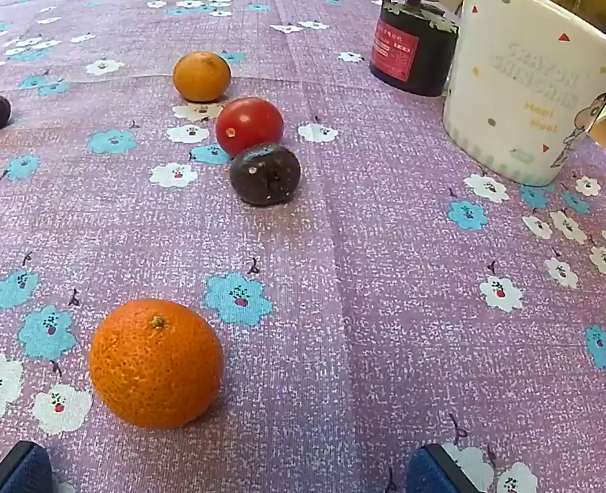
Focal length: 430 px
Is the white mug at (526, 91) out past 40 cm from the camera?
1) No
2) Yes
1

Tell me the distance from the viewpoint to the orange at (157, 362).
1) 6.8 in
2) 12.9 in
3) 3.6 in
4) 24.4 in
3

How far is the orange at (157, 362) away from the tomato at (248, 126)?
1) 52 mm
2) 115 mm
2

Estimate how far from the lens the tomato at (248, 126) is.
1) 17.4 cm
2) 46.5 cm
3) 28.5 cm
1

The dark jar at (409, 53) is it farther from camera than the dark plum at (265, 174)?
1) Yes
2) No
1

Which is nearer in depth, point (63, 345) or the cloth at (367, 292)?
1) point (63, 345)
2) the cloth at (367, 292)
1

